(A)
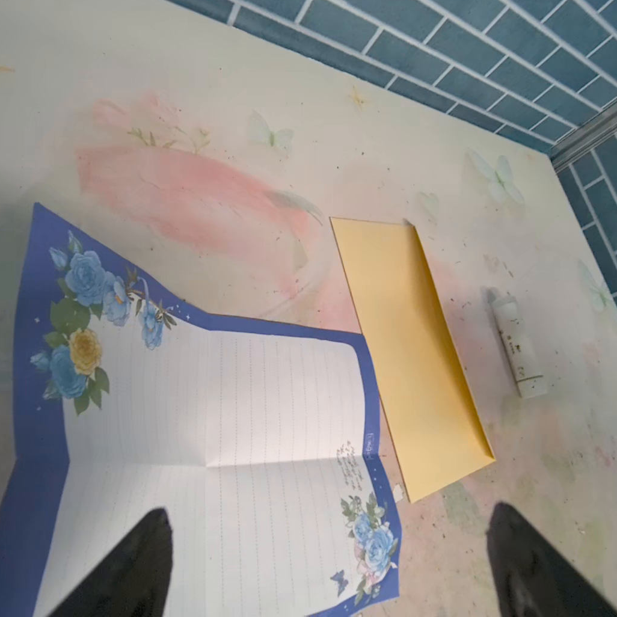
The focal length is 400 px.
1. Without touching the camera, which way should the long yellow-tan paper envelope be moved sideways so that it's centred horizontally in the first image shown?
Left.
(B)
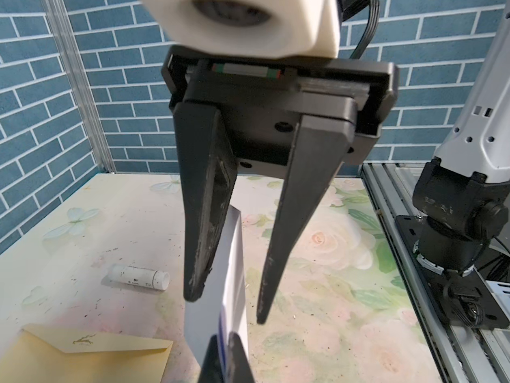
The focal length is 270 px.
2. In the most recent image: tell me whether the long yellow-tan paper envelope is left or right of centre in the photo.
Left.
